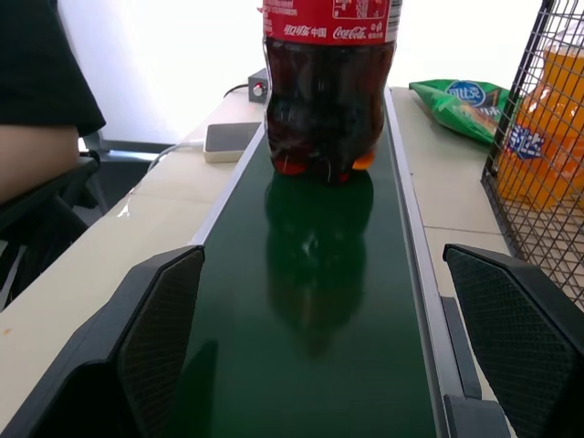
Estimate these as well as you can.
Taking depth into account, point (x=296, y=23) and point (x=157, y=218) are eight inches apart.
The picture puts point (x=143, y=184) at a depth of fourteen inches.
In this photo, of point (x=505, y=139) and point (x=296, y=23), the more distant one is point (x=505, y=139).
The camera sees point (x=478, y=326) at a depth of three inches.
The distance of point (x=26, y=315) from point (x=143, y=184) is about six inches.
